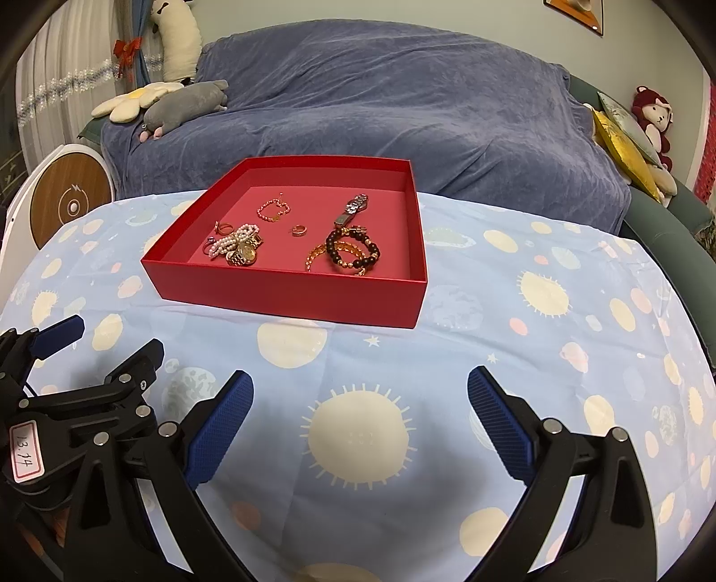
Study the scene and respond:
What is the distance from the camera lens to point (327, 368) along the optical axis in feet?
0.604

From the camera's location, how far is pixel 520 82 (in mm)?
873

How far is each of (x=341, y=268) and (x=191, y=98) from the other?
1.223 metres

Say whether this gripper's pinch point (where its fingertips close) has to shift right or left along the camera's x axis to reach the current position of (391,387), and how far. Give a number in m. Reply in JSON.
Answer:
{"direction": "right", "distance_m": 0.021}

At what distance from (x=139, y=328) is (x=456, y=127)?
0.959 metres

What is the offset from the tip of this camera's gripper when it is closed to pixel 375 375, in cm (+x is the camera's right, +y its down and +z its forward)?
(1.1, 2.1, 5.2)

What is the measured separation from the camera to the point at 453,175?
73.8 cm

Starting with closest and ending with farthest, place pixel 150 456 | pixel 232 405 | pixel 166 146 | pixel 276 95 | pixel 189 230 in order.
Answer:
pixel 150 456, pixel 232 405, pixel 189 230, pixel 166 146, pixel 276 95

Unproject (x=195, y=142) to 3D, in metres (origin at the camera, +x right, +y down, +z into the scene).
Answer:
(-0.581, -0.527, 0.751)

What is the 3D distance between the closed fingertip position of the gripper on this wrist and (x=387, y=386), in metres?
0.057

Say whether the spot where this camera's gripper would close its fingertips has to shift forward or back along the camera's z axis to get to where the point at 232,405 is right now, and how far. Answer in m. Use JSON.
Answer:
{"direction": "back", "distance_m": 0.042}

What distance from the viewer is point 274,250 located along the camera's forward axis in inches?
10.82

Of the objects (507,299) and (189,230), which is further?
(189,230)

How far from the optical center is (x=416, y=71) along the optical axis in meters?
0.882

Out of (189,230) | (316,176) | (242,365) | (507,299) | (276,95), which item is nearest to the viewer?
(242,365)

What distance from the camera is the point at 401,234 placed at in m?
0.296

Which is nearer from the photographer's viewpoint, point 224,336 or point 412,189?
point 224,336

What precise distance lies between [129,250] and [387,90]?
108.9 centimetres

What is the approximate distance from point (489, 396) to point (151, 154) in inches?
49.12

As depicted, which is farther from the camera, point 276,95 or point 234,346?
point 276,95

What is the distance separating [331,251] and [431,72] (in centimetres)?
115.0

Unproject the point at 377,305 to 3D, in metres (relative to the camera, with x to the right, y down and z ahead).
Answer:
(0.013, 0.010, 0.192)

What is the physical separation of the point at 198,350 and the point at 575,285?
394 mm

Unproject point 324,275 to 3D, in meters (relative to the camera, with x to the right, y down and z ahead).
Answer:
(-0.022, -0.010, 0.177)

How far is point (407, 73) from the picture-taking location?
88.7cm

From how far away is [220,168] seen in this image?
0.791 m

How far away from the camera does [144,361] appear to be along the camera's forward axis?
4.50 inches
